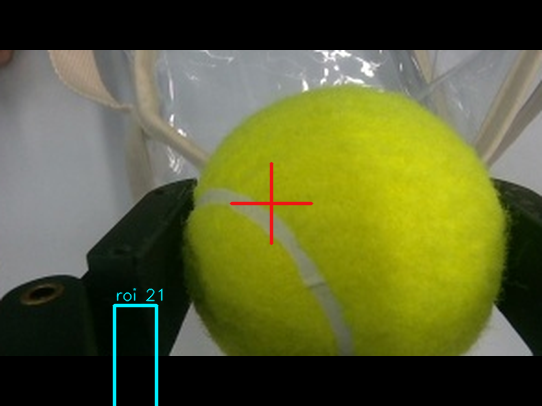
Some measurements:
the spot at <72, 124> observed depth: 0.36 metres
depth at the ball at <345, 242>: 0.07 metres
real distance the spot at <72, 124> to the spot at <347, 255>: 0.36 metres
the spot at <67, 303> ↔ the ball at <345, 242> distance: 0.05 metres
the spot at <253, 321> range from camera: 0.07 metres
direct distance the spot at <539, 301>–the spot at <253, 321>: 0.06 metres
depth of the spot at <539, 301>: 0.08 metres
